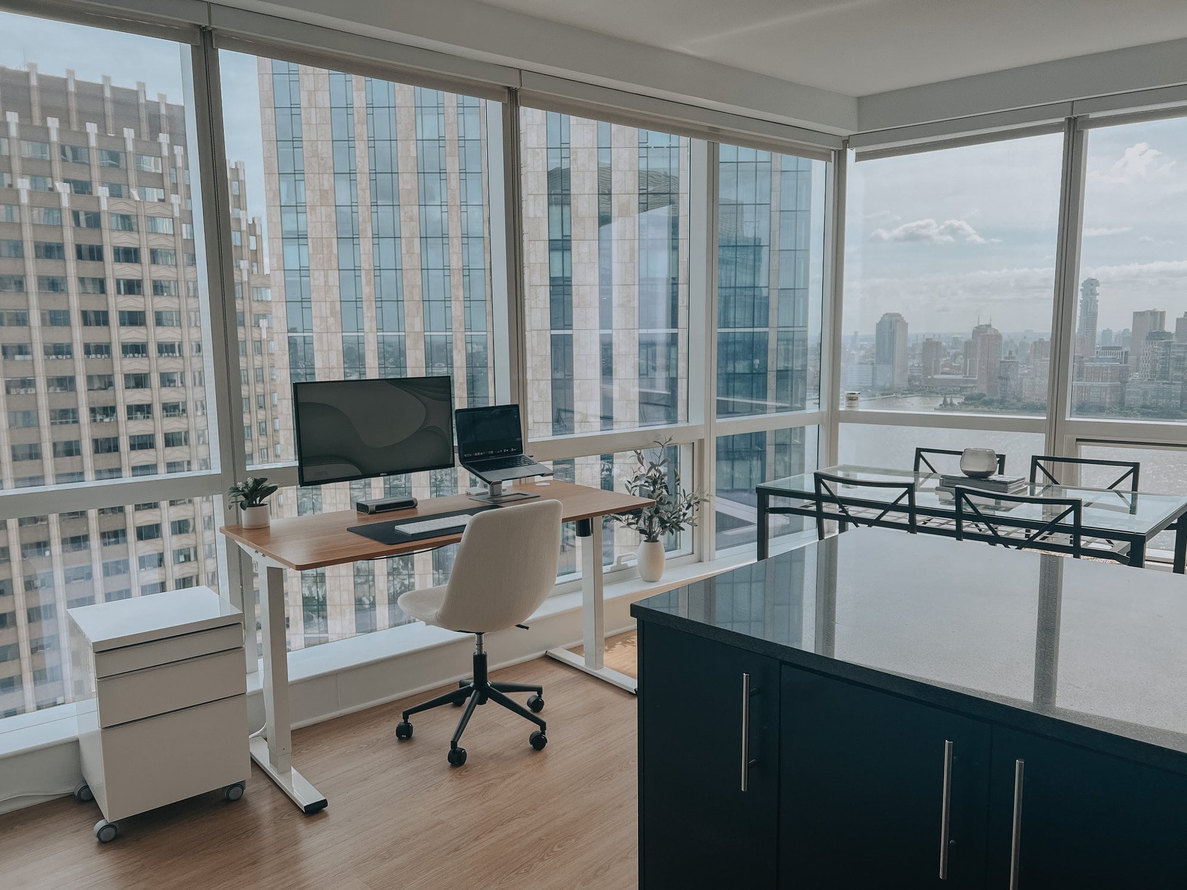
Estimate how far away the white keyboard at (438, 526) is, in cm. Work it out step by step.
Endpoints: (395, 530), (472, 517)
Physical size: about 27.1 cm
Apparent size = sqrt((472 - 395)^2 + (530 - 517)^2) = 78 px
Focal length: about 850 px
Distance = focal length * physical size / apparent size = 850 * 27.1 / 78 = 295.3 cm
